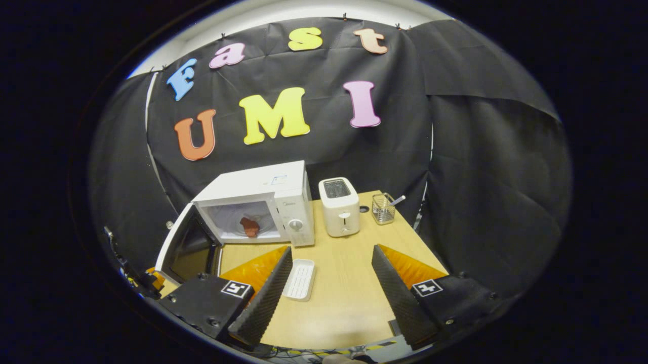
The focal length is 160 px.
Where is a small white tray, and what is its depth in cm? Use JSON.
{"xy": [297, 287], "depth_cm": 36.7}
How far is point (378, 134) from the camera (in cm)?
82.0
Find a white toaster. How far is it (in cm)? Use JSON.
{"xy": [340, 201], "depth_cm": 53.3}
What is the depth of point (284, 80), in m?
0.659
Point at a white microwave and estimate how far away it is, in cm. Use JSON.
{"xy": [261, 193], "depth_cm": 43.4}
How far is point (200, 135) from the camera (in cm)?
65.1
